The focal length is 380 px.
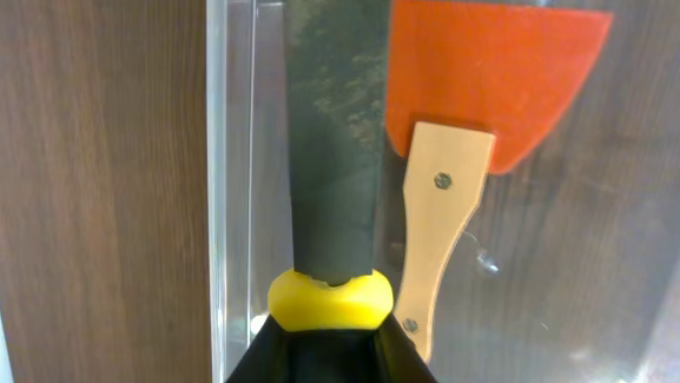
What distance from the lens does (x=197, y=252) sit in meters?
0.251

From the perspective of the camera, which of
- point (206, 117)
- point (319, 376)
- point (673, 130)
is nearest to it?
point (319, 376)

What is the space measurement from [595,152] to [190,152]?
0.707 feet

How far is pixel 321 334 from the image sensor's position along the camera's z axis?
0.256ft

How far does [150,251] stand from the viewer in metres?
0.264

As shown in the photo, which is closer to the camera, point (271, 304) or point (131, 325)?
point (271, 304)

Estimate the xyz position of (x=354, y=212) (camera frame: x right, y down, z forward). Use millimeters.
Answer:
(3, 4, 73)

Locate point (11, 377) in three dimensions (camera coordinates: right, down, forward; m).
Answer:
(-0.307, 0.174, 0.349)

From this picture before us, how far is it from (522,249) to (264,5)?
0.591 ft

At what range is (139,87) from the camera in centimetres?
23.6

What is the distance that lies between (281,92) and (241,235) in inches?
3.58

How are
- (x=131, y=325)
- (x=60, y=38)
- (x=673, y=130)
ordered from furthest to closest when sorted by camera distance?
(x=131, y=325) > (x=60, y=38) > (x=673, y=130)

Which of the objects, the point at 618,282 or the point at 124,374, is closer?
the point at 618,282

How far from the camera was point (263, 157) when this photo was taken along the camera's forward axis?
0.720ft

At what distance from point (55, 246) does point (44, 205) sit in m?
0.033

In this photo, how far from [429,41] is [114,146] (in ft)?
0.689

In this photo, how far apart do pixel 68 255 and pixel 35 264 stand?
0.042m

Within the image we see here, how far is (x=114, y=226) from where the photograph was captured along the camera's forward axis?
269 millimetres

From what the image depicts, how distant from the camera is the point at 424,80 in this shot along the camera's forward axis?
0.581ft

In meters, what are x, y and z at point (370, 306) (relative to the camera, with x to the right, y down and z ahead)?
(0.006, 0.024, 0.078)

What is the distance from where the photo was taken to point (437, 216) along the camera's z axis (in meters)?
0.188

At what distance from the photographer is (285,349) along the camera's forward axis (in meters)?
0.077

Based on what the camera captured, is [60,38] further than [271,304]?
Yes
